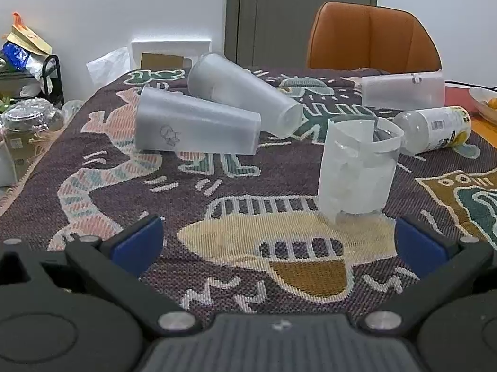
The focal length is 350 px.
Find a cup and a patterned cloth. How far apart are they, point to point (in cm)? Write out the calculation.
Cup: pixel (172, 120), depth ≈ 39.4 cm
Patterned cloth: pixel (251, 244), depth ≈ 30.2 cm
Gap across the image ≈ 15.1 cm
Depth gap = 39.4 - 30.2 = 9.2 cm
Total distance = sqrt(gap across the image^2 + depth gap^2) = sqrt(15.1^2 + 9.2^2) = 17.7 cm
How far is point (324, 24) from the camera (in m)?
0.991
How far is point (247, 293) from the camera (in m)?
0.253
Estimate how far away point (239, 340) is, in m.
0.054
